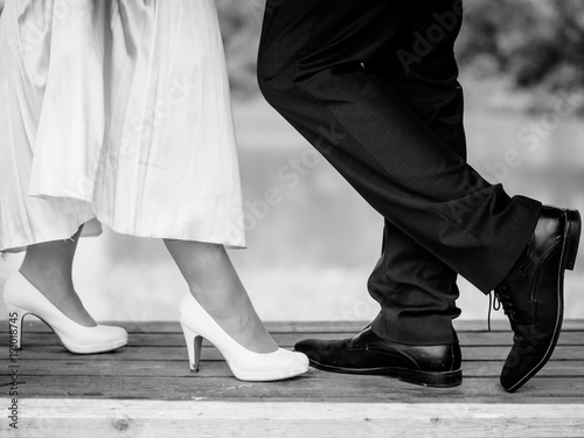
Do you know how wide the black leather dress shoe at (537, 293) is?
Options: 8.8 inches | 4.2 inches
4.2 inches
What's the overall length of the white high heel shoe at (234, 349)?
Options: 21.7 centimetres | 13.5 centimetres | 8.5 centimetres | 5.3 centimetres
21.7 centimetres
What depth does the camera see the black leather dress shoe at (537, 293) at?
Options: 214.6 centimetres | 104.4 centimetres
214.6 centimetres
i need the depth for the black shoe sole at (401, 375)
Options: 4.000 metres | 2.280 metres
2.280 metres
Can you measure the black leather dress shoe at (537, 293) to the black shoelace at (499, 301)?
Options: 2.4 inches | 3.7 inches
3.7 inches
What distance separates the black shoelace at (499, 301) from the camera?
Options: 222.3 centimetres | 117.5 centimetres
222.3 centimetres
